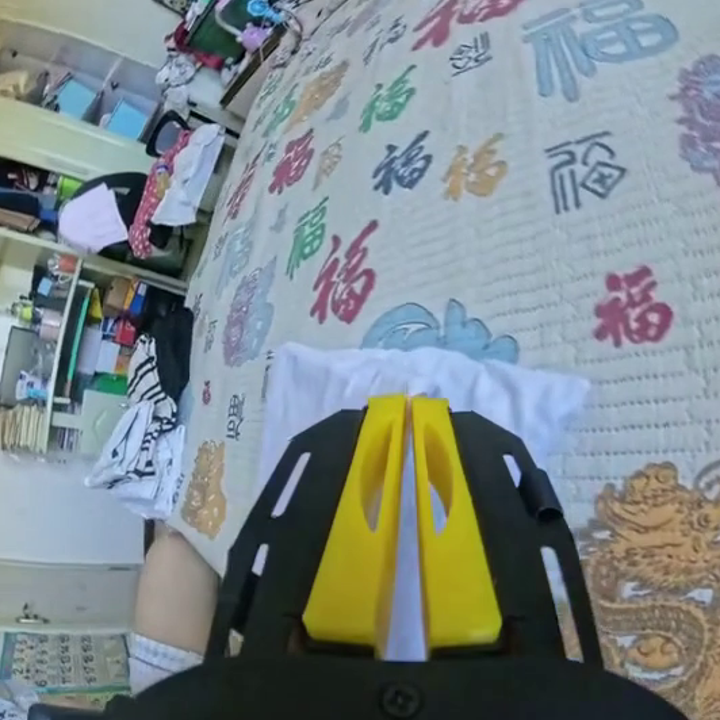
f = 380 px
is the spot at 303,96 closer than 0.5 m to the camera no
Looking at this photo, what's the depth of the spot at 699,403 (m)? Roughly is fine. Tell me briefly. Its depth is about 0.13 m.
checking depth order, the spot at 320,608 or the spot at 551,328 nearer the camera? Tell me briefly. The spot at 320,608 is the nearer one.
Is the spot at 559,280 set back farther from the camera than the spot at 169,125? no
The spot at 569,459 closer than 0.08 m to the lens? no
